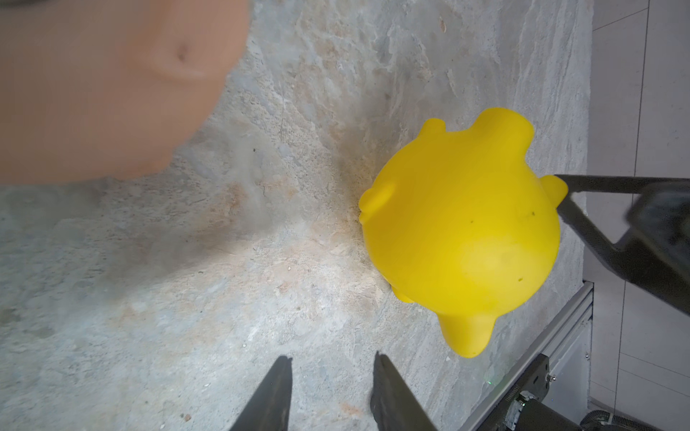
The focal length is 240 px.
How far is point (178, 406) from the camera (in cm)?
13.5
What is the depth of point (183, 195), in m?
0.124
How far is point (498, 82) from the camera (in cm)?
24.9
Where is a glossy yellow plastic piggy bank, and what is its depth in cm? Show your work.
Position in the image: (458, 219)
Edges: (400, 150), (542, 283)
Apparent size = sqrt((542 - 400)^2 + (283 - 150)^2) = 195 px
Physical size ≈ 10.1 cm
Distance from the camera = focal length * physical size / apparent size = 240 * 10.1 / 195 = 12.4 cm
